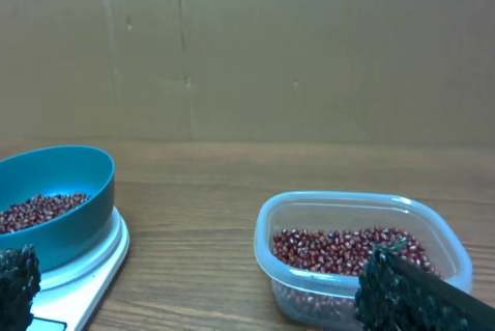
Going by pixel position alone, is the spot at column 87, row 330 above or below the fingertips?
below

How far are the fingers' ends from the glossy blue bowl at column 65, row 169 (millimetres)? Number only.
363

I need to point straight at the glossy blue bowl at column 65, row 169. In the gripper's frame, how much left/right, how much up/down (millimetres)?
left 173 and down 131

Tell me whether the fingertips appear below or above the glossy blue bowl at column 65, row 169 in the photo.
below

